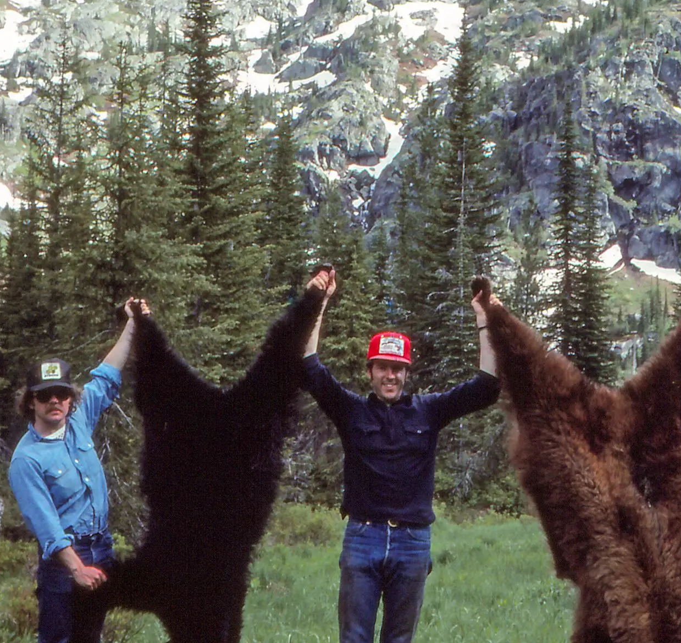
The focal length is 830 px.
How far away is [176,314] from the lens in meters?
15.4

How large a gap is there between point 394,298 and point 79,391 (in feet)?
115

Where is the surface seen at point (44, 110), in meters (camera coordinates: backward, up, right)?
(-27.55, 6.92, -9.61)

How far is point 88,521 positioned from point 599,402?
284 centimetres

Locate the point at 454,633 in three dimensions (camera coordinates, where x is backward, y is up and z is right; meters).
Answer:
(-8.29, -3.02, 1.12)

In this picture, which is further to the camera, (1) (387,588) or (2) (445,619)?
(2) (445,619)

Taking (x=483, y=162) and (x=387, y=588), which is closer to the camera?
(x=387, y=588)

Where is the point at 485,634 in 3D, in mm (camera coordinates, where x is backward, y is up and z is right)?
(-7802, -2863, 1347)

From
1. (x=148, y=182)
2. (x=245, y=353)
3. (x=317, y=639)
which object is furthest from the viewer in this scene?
(x=245, y=353)

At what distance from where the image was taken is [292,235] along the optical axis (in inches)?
1501

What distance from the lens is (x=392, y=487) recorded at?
14.8ft

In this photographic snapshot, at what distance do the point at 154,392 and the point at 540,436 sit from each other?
2205 mm

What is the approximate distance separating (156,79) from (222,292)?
25.5 ft

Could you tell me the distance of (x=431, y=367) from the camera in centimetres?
3260

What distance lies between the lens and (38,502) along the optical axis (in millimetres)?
4517

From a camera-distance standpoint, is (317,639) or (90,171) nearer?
(317,639)

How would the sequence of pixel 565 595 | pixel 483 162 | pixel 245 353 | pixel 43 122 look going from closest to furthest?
pixel 565 595
pixel 245 353
pixel 43 122
pixel 483 162

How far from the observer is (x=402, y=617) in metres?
4.54

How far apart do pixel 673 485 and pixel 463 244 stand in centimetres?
2716

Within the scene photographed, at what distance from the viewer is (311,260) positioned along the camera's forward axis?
4004 centimetres

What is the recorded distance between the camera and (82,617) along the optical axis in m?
4.69

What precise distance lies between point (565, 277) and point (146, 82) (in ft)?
65.2

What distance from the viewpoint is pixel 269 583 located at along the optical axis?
12.8 meters
